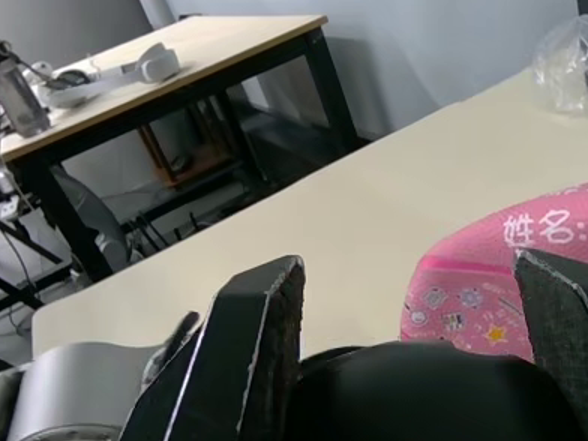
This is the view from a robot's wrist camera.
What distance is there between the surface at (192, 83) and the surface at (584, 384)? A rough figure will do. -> roughly 1280 millimetres
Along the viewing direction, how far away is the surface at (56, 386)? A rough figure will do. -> I'd estimate 257 millimetres.
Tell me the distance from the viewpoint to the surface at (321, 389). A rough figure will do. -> I'd say 78 millimetres.
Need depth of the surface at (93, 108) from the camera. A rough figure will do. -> I'd say 1271 millimetres.
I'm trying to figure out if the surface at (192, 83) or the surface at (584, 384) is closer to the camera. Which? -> The surface at (584, 384) is closer to the camera.
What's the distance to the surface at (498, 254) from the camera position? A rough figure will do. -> Estimated at 246 millimetres.
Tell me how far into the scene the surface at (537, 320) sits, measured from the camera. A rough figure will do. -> Its depth is about 89 millimetres.
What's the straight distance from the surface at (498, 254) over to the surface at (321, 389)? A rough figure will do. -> Estimated: 188 millimetres.
